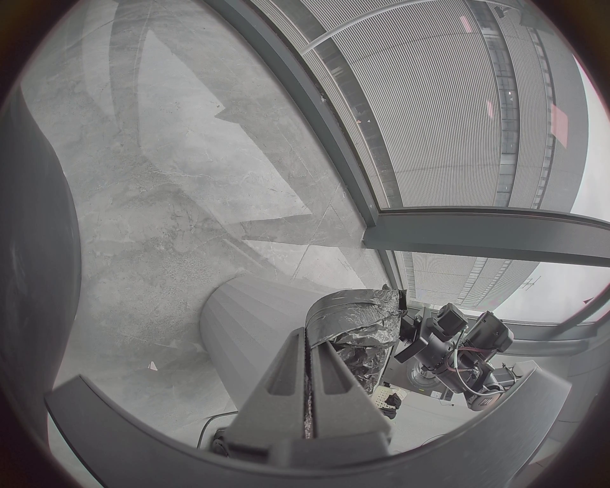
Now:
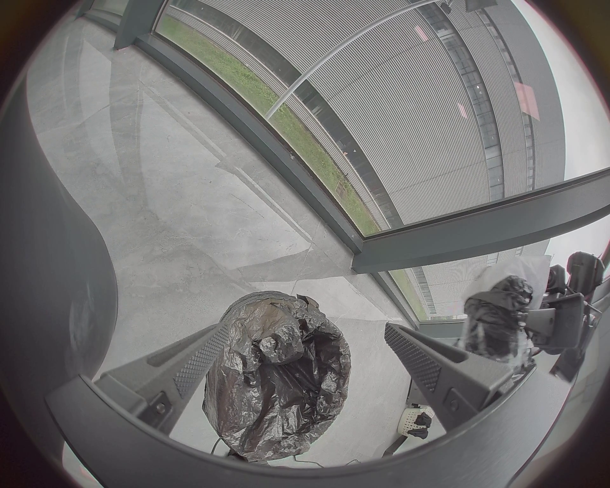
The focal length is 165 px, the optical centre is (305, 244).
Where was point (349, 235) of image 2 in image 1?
[368, 204]
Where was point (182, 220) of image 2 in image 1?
[172, 150]
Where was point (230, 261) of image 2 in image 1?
[232, 213]
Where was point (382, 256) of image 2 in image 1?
[398, 234]
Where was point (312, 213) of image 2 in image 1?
[333, 171]
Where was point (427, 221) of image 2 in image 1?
[452, 207]
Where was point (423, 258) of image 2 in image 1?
[442, 245]
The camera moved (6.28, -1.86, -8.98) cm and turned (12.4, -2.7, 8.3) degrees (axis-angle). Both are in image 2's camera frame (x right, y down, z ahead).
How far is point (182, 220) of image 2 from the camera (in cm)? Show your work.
In image 1: (172, 150)
Lens distortion: too large to triangulate
Depth ≈ 32.0 cm
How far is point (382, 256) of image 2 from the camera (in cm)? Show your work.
In image 1: (398, 234)
Lens distortion: too large to triangulate
Depth ≈ 66.3 cm
